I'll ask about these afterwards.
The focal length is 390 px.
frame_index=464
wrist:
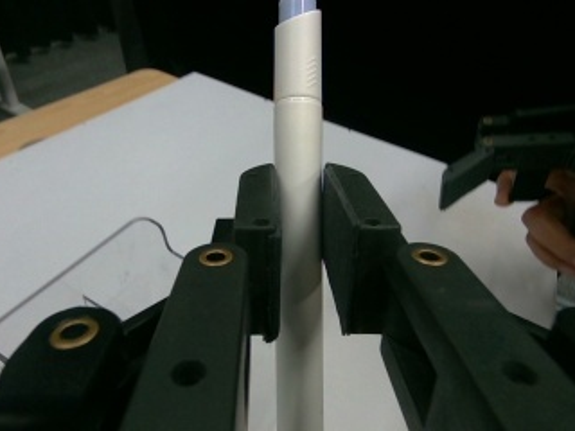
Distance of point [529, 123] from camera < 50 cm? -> yes
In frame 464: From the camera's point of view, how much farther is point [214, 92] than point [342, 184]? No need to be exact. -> 46 cm
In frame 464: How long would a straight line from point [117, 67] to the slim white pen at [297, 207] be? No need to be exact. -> 242 cm
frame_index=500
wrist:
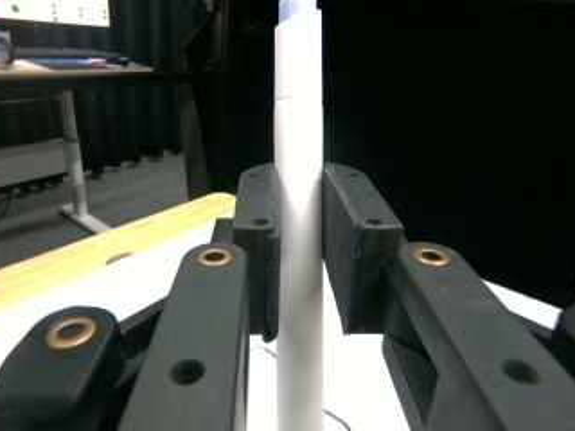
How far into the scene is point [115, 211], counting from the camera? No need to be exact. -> 198 cm
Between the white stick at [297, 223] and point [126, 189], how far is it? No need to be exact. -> 236 cm
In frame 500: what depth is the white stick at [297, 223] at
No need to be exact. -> 9 cm
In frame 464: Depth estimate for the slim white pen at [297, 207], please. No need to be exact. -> 9 cm
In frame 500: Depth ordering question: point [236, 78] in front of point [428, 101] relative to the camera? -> no
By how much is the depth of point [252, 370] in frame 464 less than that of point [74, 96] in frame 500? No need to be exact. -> 185 cm
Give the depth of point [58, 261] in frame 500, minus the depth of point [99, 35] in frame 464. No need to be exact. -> -202 cm
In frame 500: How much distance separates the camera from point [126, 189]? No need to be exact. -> 225 cm
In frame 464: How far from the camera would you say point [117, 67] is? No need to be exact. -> 215 cm
